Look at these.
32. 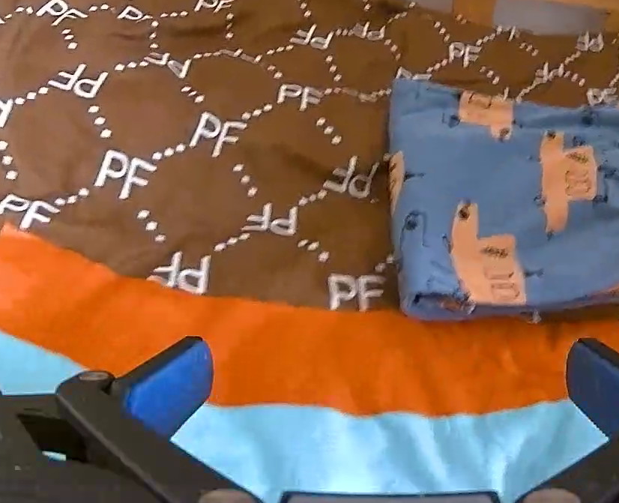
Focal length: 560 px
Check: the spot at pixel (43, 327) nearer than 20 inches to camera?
yes
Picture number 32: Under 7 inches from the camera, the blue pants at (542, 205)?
no
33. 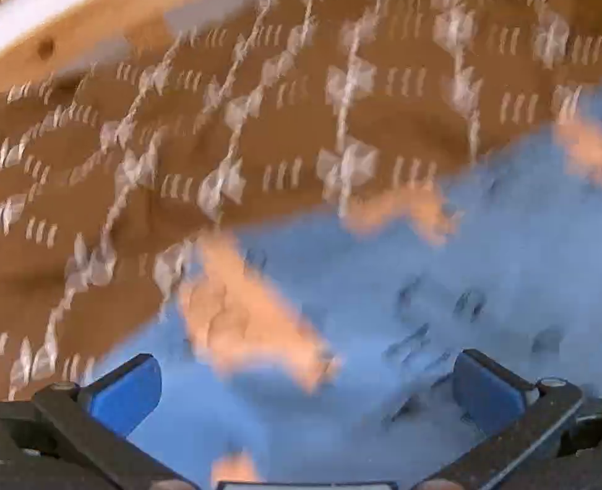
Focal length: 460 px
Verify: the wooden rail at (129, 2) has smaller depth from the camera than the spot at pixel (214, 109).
no
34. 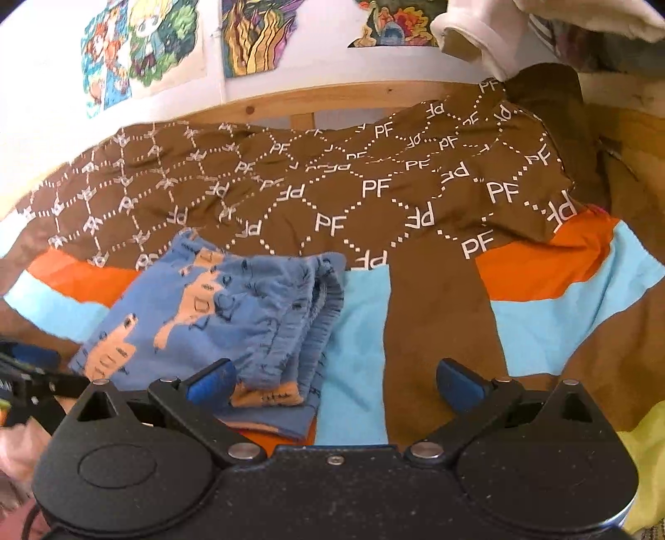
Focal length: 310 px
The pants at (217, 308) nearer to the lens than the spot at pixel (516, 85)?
yes
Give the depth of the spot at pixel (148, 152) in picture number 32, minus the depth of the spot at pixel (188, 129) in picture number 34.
-7.0 inches
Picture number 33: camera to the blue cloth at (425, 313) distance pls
around 6.8 inches
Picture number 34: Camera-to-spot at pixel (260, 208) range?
around 14.2 inches
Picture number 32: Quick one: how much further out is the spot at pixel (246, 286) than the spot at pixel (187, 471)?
around 9.5 inches
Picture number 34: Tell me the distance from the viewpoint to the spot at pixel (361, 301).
around 9.6 inches
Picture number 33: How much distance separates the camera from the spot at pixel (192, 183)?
around 10.9 inches
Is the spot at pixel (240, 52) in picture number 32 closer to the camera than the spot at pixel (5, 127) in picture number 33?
no
